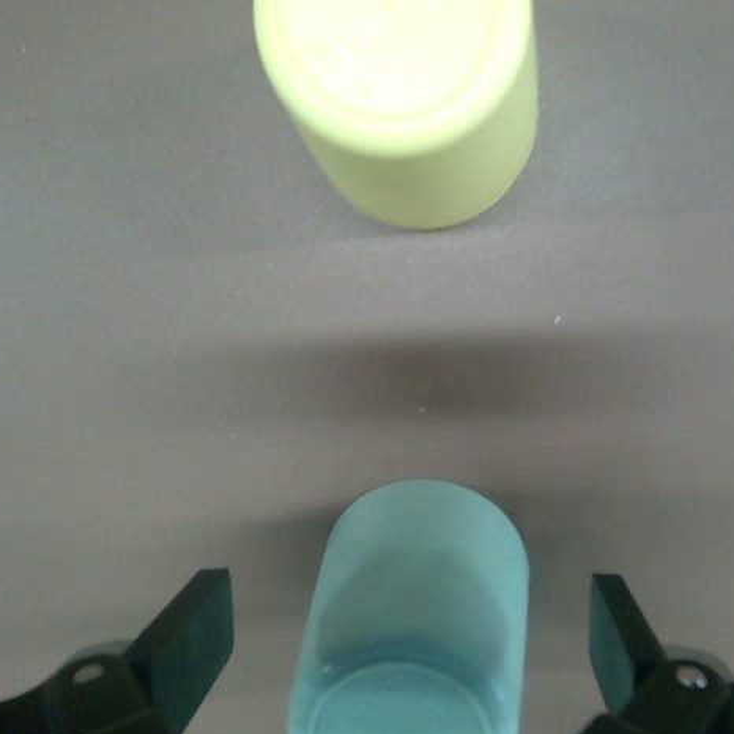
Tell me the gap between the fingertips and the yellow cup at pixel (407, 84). Approx. 12.4 centimeters.
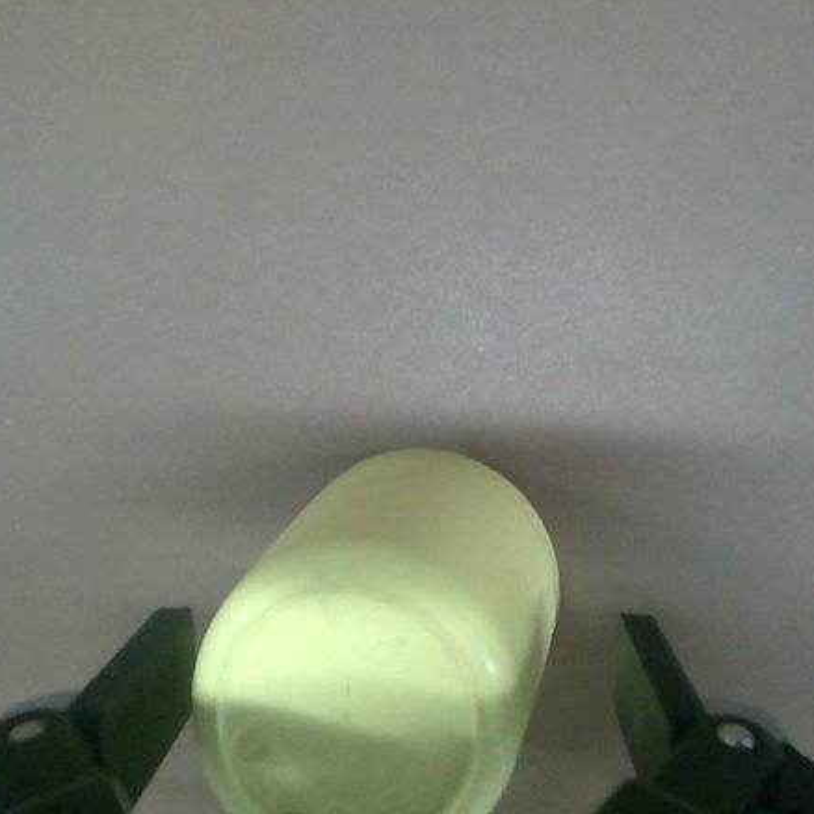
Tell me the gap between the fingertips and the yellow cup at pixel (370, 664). Approx. 5.2 centimeters.
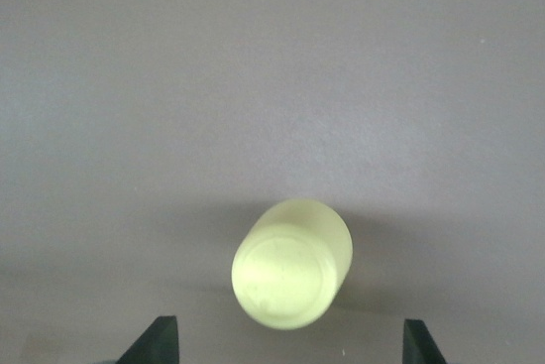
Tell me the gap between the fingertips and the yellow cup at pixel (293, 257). Approx. 4.2 centimeters.
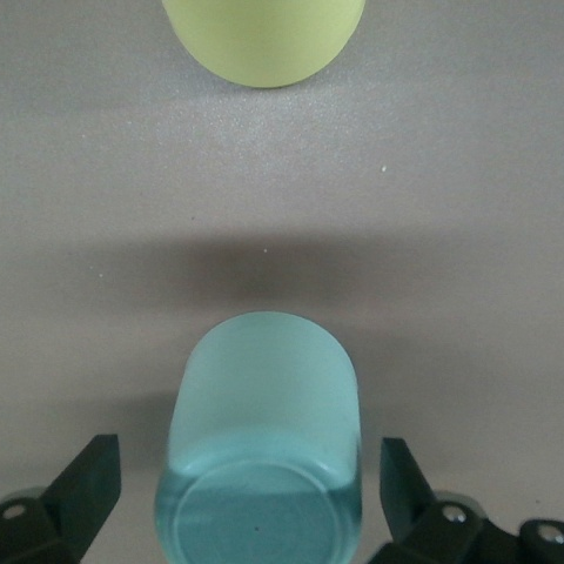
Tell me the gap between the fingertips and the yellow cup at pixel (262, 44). Approx. 13.5 centimeters.
